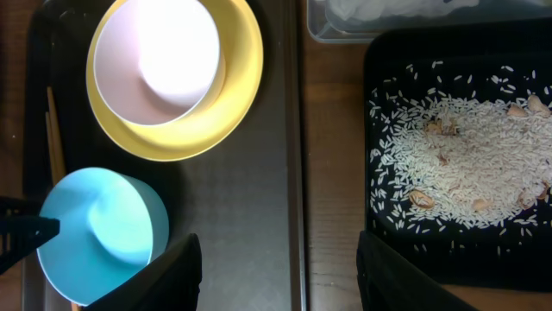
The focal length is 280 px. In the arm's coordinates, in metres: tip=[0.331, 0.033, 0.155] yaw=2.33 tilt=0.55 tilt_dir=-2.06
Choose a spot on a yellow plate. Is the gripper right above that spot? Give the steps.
Yellow plate: pixel (173, 142)
Where the gripper would land: (308, 208)
Gap right in the image ≈ -0.132 m
Gap up in the image ≈ 0.062 m
Image right, in the arm's axes = (cos(yaw), sin(yaw)) = (cos(2.33), sin(2.33)) = (-0.688, 0.725)
Image up, in the arm's axes = (-sin(yaw), cos(yaw)) = (-0.725, -0.688)
Move = gap right · image right + gap up · image up = -0.132 · (-0.688, 0.725) + 0.062 · (-0.725, -0.688) = (0.046, -0.138) m
Target = tip + move = (0.331, 0.033) + (0.046, -0.138) = (0.377, -0.105) m
Length of the move = √(0.046² + (-0.138)²) = 0.145 m
Lined up (within 0.02 m)? 0.145 ≥ 0.02, so no
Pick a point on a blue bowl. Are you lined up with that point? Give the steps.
Blue bowl: pixel (106, 206)
Where the gripper would land: (308, 208)
Gap right in the image ≈ -0.209 m
Gap up in the image ≈ -0.003 m
Image right, in the arm's axes = (cos(yaw), sin(yaw)) = (cos(2.33), sin(2.33)) = (-0.688, 0.725)
Image up, in the arm's axes = (-sin(yaw), cos(yaw)) = (-0.725, -0.688)
Move = gap right · image right + gap up · image up = -0.209 · (-0.688, 0.725) + (-0.003) · (-0.725, -0.688) = (0.146, -0.149) m
Target = tip + move = (0.331, 0.033) + (0.146, -0.149) = (0.477, -0.116) m
Length of the move = √(0.146² + (-0.149)²) = 0.209 m
Lined up (within 0.02 m)? 0.209 ≥ 0.02, so no
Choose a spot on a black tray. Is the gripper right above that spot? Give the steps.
Black tray: pixel (476, 47)
Where the gripper would land: (308, 208)
Gap right in the image ≈ 0.137 m
Gap up in the image ≈ 0.131 m
Image right, in the arm's axes = (cos(yaw), sin(yaw)) = (cos(2.33), sin(2.33)) = (-0.688, 0.725)
Image up, in the arm's axes = (-sin(yaw), cos(yaw)) = (-0.725, -0.688)
Move = gap right · image right + gap up · image up = 0.137 · (-0.688, 0.725) + 0.131 · (-0.725, -0.688) = (-0.189, 0.009) m
Target = tip + move = (0.331, 0.033) + (-0.189, 0.009) = (0.142, 0.042) m
Length of the move = √((-0.189)² + 0.009²) = 0.189 m
Lined up (within 0.02 m)? 0.189 ≥ 0.02, so no
